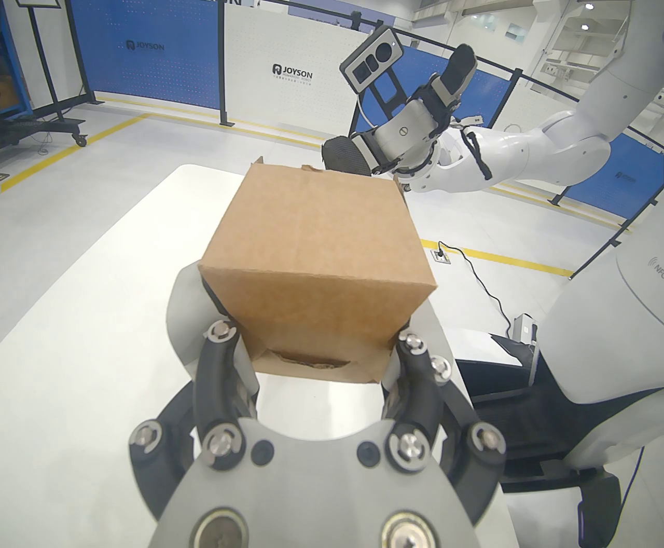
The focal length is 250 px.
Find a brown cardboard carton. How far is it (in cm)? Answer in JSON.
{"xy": [317, 261], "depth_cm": 8.3}
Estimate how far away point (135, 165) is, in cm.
176.6
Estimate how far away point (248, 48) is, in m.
2.241
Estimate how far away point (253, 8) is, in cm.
202.5
